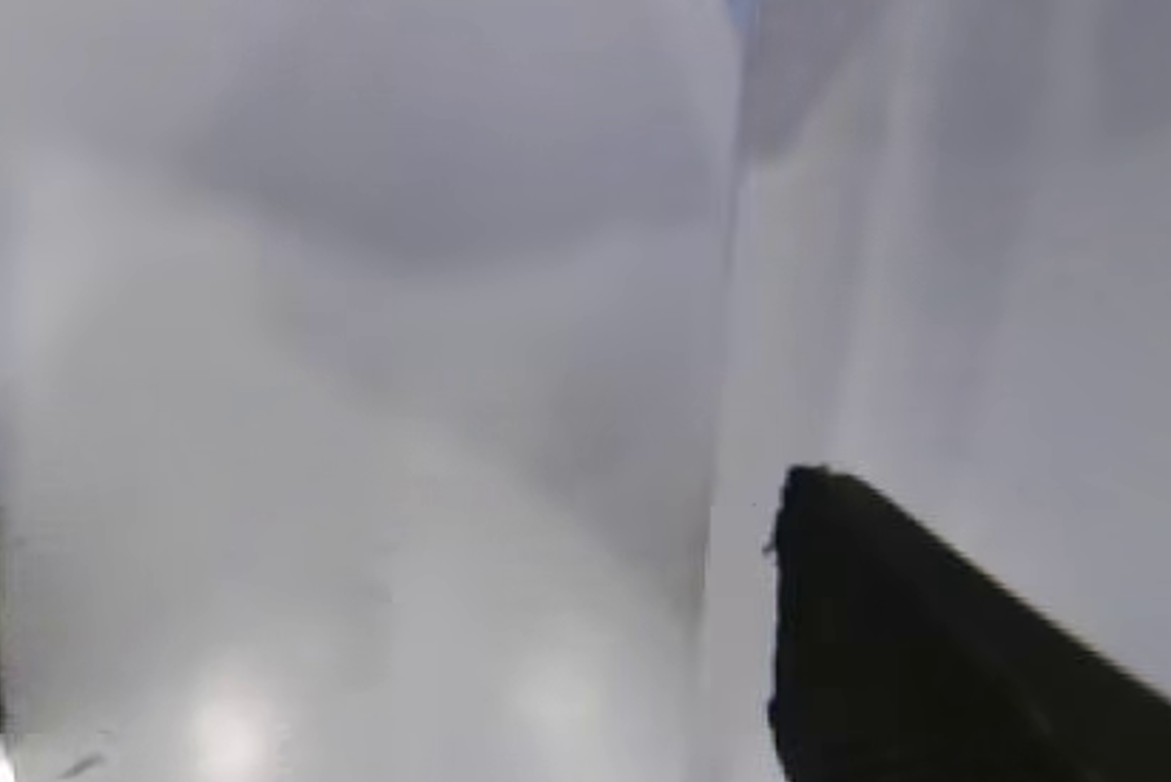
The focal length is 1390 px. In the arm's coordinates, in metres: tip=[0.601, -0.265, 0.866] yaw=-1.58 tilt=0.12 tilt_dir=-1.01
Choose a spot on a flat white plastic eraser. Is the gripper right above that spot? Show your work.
Flat white plastic eraser: pixel (351, 467)
Going straight down, the gripper lands at: (385, 565)
Gap right in the image: about -0.003 m
Gap up in the image: about 0.011 m
Image right, in the arm's axes = (cos(yaw), sin(yaw)) = (cos(-1.58), sin(-1.58)) = (-0.009, -1.000)
Image up, in the arm's axes = (-sin(yaw), cos(yaw)) = (1.000, -0.009)
Move = gap right * image right + gap up * image up = -0.003 * (-0.009, -1.000) + 0.011 * (1.000, -0.009) = (0.011, 0.003) m
Goal = tip + move = (0.601, -0.265) + (0.011, 0.003) = (0.612, -0.262) m
Length of the move = sqrt(0.011^2 + 0.003^2) = 0.011 m
Lined up (within 0.02 m)? 0.011 < 0.02, so yes
